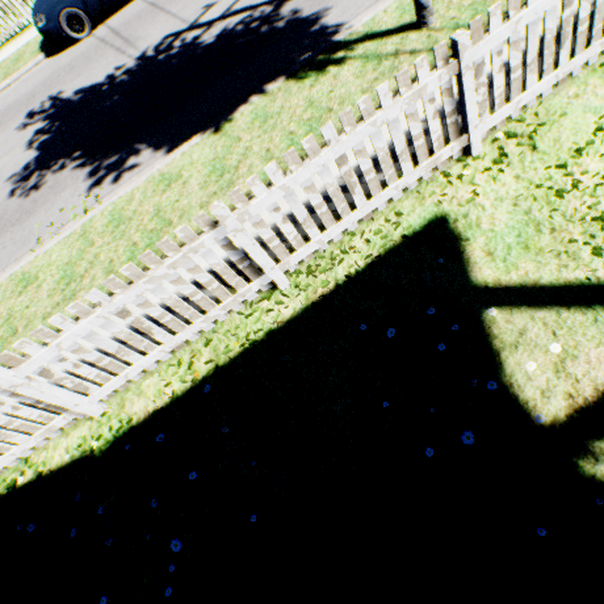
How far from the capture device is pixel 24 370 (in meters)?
4.10

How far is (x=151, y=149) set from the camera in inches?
298

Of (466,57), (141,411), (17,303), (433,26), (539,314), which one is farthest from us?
(17,303)

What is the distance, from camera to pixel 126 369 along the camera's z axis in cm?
467

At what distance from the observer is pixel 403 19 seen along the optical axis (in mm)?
6114

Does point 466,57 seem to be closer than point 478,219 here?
Yes

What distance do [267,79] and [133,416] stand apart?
222 inches

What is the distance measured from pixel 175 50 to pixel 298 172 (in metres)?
7.37

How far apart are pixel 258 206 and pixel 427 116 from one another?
5.98 feet

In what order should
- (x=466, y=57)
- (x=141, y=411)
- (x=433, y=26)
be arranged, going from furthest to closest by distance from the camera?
(x=433, y=26) > (x=141, y=411) > (x=466, y=57)

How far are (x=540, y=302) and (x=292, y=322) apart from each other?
2.35 meters

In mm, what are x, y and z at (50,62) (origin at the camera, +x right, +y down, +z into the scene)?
(-6900, -6638, 12544)

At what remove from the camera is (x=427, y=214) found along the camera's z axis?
4322 mm

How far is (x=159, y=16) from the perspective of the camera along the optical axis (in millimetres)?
10750

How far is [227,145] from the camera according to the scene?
641 cm

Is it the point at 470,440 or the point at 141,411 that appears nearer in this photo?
the point at 470,440

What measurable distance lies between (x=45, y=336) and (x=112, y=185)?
4.29 m

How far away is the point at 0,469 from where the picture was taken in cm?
498

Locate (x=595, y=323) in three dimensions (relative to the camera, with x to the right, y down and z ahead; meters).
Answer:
(2.31, 0.17, 3.09)

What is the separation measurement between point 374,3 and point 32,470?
821cm

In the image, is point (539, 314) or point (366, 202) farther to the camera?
point (366, 202)

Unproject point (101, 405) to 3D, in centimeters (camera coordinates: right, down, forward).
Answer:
(-220, 115, 488)

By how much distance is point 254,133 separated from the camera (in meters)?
6.27
